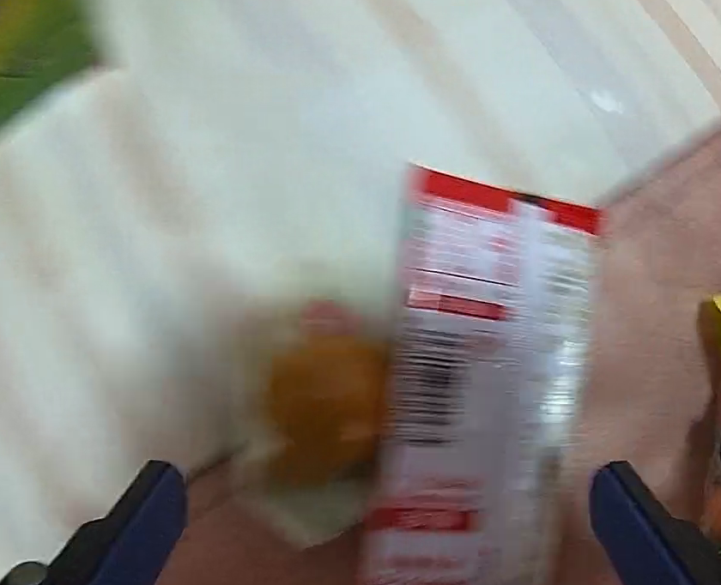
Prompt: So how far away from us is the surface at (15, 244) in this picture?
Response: 0.15 metres.

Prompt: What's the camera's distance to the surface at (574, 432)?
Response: 0.15 metres.

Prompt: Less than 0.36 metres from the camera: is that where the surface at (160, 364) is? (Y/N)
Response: Y.

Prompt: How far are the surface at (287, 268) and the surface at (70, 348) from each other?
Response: 0.07 metres.

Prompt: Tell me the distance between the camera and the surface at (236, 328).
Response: 0.15 metres.

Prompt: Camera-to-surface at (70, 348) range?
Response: 0.15 metres.

